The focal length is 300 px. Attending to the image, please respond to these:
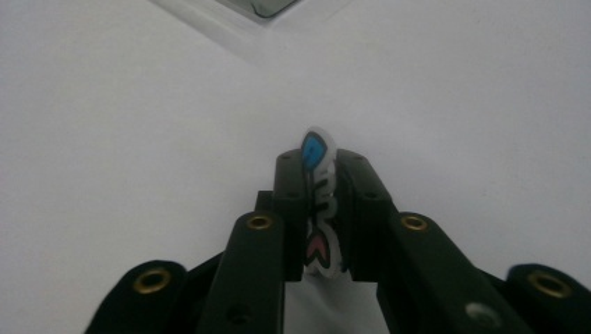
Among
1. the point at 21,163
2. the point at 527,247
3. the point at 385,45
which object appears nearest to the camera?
the point at 527,247

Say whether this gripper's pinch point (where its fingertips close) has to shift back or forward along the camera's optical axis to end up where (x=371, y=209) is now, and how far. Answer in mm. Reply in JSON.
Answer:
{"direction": "back", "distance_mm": 42}

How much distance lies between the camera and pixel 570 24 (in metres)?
0.164

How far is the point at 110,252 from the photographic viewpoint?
0.108 meters

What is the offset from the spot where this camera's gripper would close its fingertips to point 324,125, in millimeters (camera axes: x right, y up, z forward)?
(4, 24, 20)

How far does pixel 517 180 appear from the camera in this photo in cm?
11.7

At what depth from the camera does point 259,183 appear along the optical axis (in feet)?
0.388

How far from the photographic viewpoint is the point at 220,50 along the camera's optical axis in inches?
6.24

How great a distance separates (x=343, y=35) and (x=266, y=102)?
2.43 inches

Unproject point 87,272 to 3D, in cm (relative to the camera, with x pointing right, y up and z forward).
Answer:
(-7.2, -3.7, 10.5)

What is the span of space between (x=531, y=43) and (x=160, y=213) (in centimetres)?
19.8

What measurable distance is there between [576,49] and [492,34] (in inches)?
1.57

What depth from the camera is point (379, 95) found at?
14.1 centimetres

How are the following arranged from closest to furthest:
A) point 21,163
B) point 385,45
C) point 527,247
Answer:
point 527,247, point 21,163, point 385,45

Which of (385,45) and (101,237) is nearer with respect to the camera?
(101,237)

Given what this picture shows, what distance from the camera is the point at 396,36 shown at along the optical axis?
162 millimetres

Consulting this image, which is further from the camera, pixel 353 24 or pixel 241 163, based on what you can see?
pixel 353 24

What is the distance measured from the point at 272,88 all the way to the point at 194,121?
0.129 ft

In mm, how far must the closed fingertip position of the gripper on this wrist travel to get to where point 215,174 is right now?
42

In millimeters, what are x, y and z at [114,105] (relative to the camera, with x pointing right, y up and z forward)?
(-84, 29, 141)

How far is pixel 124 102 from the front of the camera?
0.142m

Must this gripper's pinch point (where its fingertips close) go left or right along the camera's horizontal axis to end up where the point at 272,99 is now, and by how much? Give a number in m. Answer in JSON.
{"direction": "left", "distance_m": 0.019}

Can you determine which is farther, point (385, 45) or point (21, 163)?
point (385, 45)

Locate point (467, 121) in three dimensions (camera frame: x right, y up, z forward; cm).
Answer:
(7.6, 2.0, 13.2)

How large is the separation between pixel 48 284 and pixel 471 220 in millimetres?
150

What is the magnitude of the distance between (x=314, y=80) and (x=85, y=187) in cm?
10.9

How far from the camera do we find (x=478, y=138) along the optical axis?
5.01 inches
